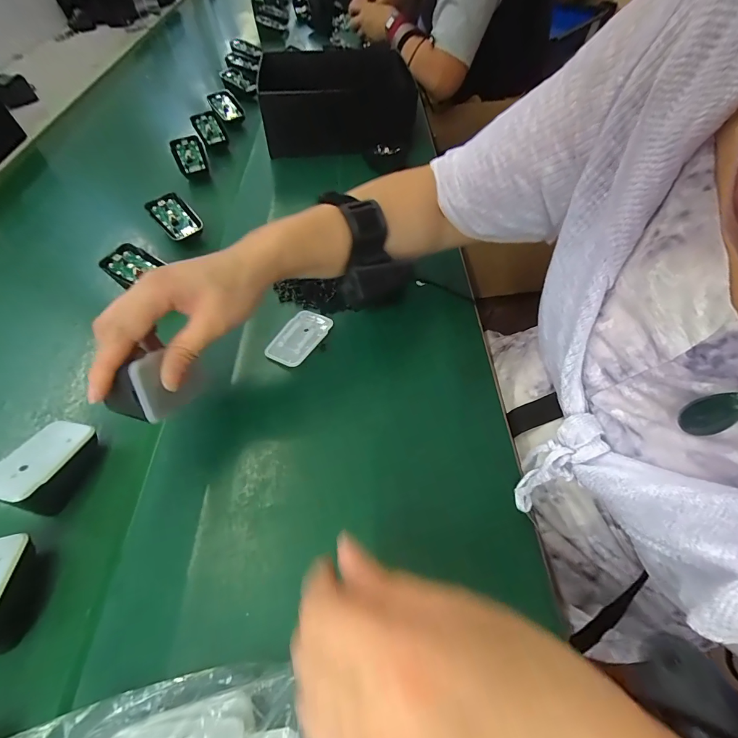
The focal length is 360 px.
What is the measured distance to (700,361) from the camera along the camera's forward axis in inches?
6.78

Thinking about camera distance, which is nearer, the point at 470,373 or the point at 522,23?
the point at 470,373

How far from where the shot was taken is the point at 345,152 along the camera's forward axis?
57.0 cm

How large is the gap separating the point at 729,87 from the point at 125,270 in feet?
1.57

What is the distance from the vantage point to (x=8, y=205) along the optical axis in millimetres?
544

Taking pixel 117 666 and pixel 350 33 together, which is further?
pixel 350 33

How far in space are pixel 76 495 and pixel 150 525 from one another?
0.07 m

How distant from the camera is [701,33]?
16.8 centimetres

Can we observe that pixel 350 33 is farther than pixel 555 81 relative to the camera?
Yes

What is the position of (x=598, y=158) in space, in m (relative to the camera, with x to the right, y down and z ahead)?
(0.136, -0.124, 0.216)

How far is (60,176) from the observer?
0.63m

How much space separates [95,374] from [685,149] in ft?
1.12

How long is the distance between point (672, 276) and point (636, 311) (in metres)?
0.03

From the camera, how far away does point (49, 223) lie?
598mm

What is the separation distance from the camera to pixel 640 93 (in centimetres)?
19.2

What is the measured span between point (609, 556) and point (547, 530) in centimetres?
4.6

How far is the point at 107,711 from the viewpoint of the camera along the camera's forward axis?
7.67 inches

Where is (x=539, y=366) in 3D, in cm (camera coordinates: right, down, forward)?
(16.1, -0.3, 34.5)

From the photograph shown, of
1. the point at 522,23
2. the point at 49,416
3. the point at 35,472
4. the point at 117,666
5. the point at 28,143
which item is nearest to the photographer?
the point at 117,666

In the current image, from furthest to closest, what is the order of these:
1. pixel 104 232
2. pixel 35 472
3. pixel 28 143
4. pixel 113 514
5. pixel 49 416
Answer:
1. pixel 104 232
2. pixel 28 143
3. pixel 49 416
4. pixel 113 514
5. pixel 35 472

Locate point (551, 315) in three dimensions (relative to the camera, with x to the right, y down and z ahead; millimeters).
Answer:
(138, -40, 275)

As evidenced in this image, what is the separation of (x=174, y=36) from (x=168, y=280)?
111.8 cm

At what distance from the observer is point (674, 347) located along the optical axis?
0.18 m
